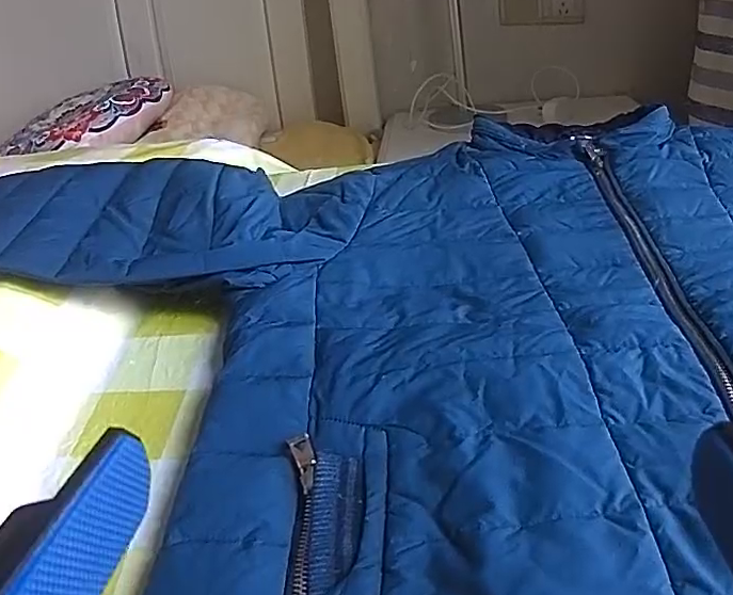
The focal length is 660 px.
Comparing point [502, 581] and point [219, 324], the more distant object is point [219, 324].
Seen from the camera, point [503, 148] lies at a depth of 22 inches.
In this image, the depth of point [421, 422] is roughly 11 inches.
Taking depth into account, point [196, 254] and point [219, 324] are 2 inches apart.
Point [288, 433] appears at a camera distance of 12 inches.
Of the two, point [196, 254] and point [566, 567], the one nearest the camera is point [566, 567].
